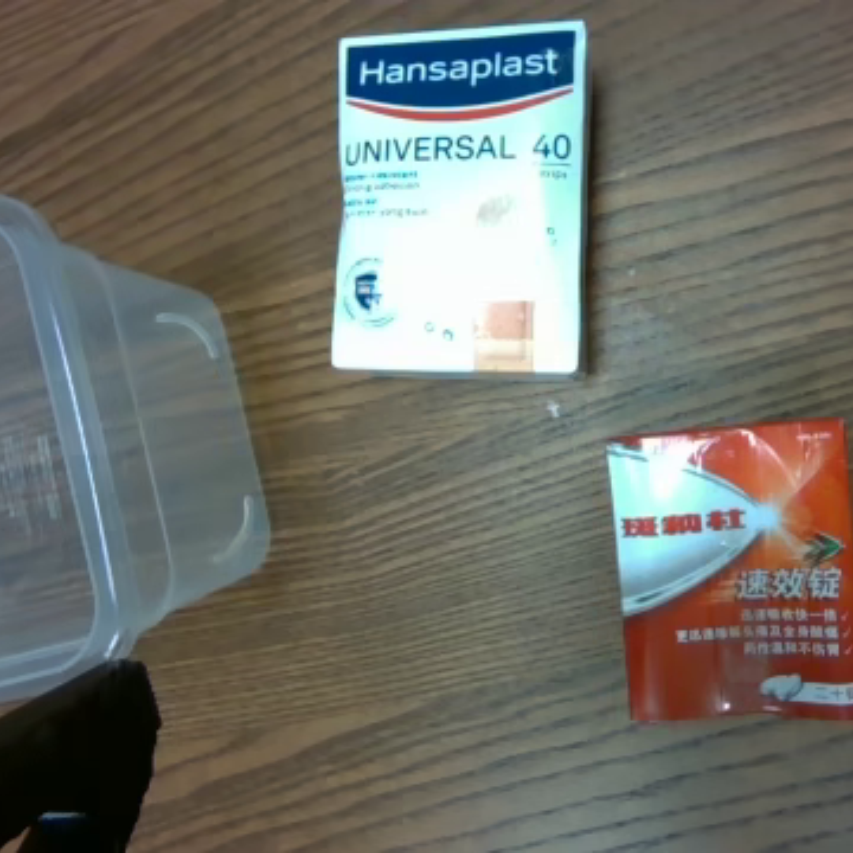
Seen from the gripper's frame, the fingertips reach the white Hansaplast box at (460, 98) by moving 16 millimeters to the left, 64 millimeters up and 183 millimeters forward.
